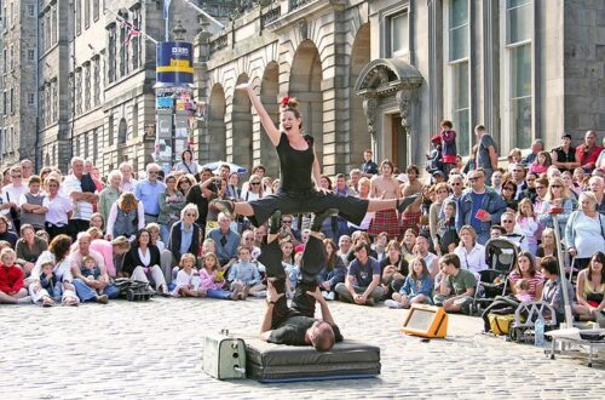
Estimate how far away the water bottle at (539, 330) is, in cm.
1279.7
